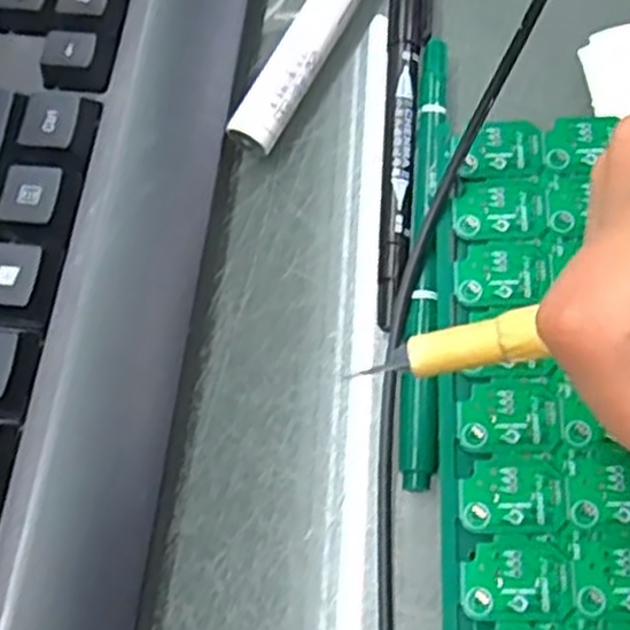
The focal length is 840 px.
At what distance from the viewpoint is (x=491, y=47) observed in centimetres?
26.6

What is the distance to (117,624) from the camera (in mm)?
219

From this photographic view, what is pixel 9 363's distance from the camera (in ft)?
0.750

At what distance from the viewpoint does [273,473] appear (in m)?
0.234

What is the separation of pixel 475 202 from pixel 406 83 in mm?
52

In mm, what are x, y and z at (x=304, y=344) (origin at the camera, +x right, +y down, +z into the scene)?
(-2, 8, 245)

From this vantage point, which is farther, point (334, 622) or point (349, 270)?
point (349, 270)

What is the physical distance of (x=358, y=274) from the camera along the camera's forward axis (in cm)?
24.4

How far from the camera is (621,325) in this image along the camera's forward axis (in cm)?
13.5

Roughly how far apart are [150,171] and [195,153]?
0.048ft

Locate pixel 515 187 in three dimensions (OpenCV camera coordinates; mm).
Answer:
(57, -36, 230)

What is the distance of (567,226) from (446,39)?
85 mm

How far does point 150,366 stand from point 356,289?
0.060 metres

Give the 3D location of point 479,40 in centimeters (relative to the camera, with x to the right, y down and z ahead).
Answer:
(5.5, -9.1, 26.8)

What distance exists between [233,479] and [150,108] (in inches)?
4.52

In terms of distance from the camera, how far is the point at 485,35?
26.8 cm

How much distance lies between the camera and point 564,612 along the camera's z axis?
192mm

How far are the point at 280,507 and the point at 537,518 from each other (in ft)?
0.227

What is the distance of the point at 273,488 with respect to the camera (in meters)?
0.232
